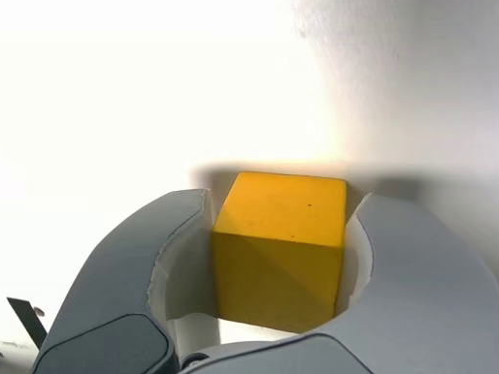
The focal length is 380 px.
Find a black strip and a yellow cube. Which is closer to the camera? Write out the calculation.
Black strip: at (21, 307), depth: about 26.1 cm
Yellow cube: at (278, 232), depth: about 10.8 cm
Depths: 10.8 < 26.1
Closer to the camera: yellow cube
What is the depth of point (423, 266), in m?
0.075
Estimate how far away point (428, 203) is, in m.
0.130
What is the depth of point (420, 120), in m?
0.116
